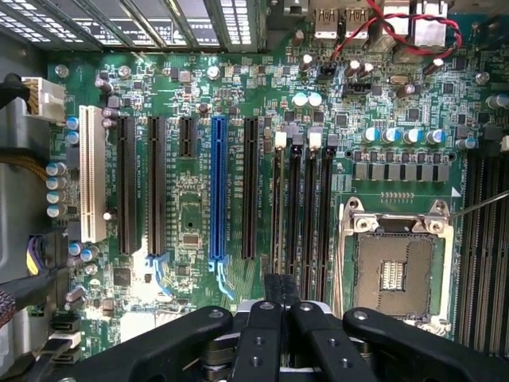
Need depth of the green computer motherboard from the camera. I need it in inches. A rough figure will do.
8 inches
